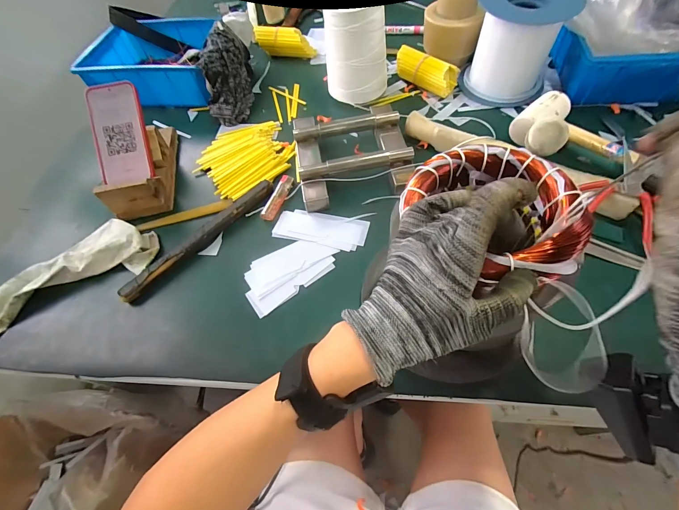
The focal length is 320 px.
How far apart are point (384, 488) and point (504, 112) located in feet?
3.164

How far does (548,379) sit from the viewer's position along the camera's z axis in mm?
232

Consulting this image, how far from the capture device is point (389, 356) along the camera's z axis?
20.3cm

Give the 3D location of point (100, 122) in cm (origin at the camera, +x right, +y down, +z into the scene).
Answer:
(-37.9, -20.9, 50.9)

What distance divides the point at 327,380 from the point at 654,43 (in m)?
0.670

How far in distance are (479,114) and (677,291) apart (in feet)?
1.661

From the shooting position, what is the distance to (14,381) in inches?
28.18

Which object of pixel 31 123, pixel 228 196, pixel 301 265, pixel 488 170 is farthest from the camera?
pixel 31 123

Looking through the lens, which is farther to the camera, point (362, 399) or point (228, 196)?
point (228, 196)

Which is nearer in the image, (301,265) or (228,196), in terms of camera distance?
(301,265)

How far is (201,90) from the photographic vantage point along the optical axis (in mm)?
617

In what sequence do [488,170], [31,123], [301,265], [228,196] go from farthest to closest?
[31,123], [228,196], [301,265], [488,170]

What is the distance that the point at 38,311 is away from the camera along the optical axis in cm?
43.9

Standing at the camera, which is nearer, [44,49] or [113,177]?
[113,177]

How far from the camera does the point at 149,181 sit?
476mm

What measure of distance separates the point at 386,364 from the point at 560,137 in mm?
405

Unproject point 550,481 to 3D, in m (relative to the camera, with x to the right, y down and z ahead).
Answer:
(0.559, 0.600, 0.853)

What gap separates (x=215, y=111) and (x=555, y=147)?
1.860 feet

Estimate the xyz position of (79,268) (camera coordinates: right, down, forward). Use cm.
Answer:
(-35.8, 1.8, 44.1)

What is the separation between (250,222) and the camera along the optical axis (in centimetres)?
49.4

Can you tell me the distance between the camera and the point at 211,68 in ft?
1.939

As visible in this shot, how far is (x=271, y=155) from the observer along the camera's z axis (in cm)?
54.5

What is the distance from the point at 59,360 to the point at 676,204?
1.910ft
